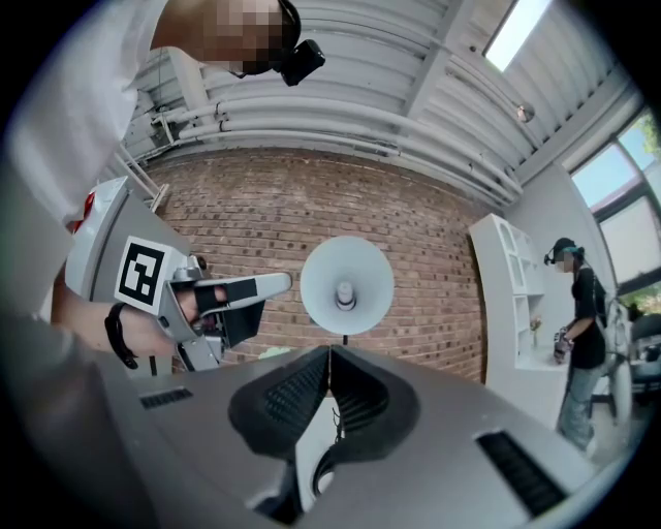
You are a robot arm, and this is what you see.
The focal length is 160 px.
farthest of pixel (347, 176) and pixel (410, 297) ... pixel (347, 176)
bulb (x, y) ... (346, 285)
